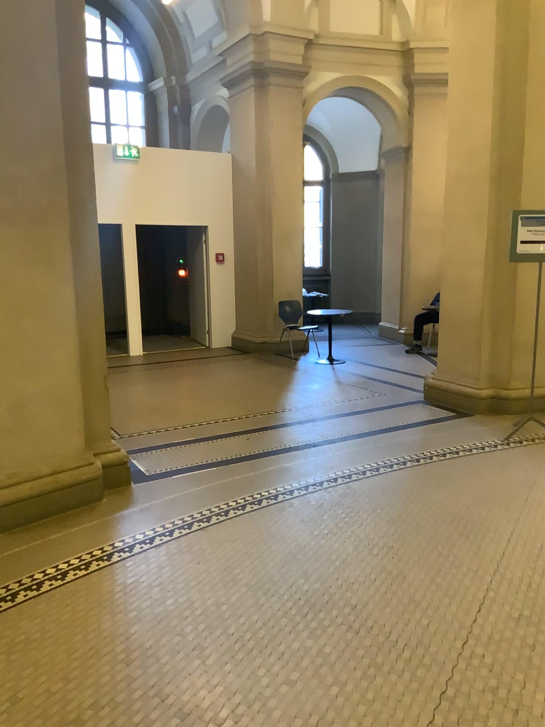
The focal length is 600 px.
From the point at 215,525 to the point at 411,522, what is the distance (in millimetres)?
1101

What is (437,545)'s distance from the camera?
3.12m

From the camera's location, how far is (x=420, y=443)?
470 centimetres

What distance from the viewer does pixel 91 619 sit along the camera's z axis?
253 centimetres

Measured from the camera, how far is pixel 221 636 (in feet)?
7.93

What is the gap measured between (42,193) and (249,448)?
7.71ft

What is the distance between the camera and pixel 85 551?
3.11 m

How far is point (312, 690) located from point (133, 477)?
2280 millimetres

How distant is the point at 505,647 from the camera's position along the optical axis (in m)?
2.32

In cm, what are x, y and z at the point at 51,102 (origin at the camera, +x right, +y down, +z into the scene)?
(-123, -141, 336)

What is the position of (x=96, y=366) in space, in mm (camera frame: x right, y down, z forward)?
(-1122, 70, 3871)

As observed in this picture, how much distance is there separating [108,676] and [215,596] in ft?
2.02

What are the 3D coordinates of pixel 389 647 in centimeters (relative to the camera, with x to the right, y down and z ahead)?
(46, 113, 233)

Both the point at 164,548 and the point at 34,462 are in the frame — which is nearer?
the point at 164,548

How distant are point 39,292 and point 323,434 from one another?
2.51 m

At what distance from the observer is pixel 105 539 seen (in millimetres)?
3234

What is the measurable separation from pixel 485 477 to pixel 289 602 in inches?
77.1

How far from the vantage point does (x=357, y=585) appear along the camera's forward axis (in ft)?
9.07

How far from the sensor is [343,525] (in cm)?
338
